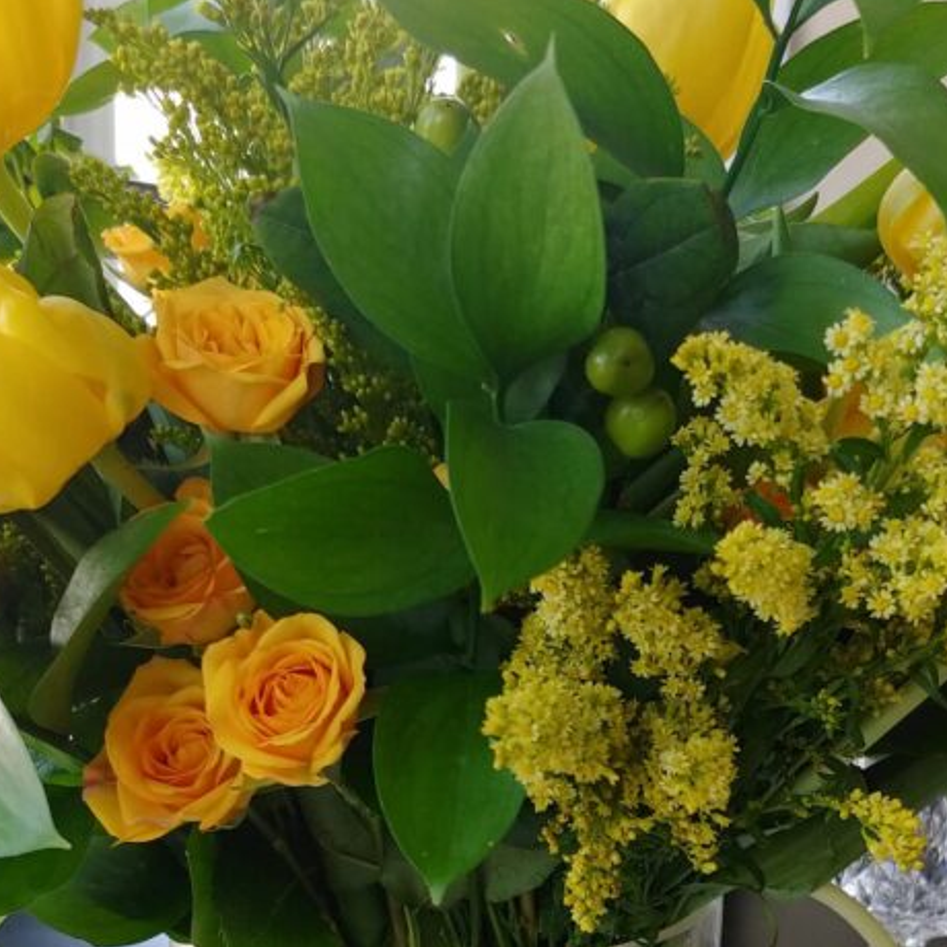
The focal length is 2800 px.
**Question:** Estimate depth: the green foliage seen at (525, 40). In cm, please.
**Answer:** 67.8 centimeters

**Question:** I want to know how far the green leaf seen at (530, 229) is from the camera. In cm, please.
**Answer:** 64.4 centimeters

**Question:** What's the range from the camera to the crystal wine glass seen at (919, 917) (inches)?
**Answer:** 44.0 inches

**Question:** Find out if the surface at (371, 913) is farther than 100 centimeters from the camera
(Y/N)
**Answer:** N

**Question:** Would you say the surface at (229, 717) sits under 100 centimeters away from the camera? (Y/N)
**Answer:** Y

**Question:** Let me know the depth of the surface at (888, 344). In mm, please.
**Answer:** 642 millimeters

